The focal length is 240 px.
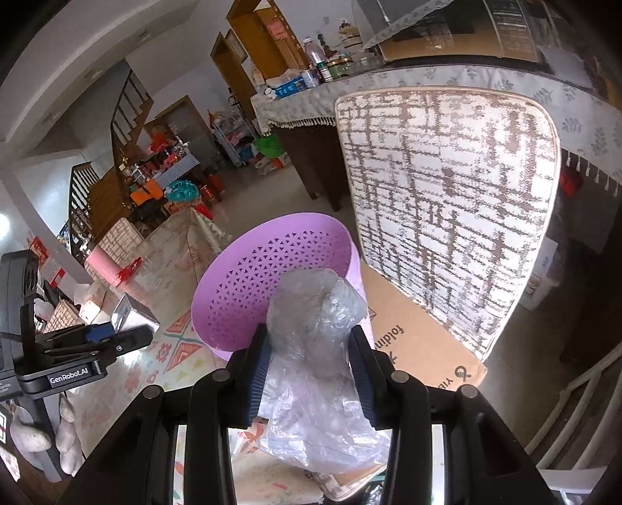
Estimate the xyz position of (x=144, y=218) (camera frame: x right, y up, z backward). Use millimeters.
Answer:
(-1980, 606, -2366)

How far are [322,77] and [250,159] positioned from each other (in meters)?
3.00

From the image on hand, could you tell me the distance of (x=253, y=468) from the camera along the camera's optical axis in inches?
7.67

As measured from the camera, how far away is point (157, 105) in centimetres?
320.9

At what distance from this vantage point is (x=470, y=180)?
0.25 m

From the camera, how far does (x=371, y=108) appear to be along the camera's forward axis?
0.34 m

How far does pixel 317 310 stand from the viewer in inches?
4.02

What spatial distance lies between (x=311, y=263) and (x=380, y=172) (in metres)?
0.22

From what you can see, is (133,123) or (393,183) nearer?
(393,183)

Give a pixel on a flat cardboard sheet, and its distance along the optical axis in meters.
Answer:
[424,342], 0.375 meters

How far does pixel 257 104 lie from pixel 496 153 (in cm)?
170.1

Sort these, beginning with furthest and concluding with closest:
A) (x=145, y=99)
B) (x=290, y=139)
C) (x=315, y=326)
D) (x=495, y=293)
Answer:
(x=145, y=99) > (x=290, y=139) > (x=495, y=293) > (x=315, y=326)

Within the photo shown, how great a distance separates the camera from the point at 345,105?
0.38 meters

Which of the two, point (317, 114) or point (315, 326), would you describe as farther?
point (317, 114)

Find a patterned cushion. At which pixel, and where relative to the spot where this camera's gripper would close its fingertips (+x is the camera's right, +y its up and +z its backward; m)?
[447,194], offset (0.208, 0.146, -0.170)

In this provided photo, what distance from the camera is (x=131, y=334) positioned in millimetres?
161

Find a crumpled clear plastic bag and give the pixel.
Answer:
(315, 323)

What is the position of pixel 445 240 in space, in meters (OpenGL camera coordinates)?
(0.230, 0.046, -0.349)

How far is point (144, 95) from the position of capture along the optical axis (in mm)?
2958

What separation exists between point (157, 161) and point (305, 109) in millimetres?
2712
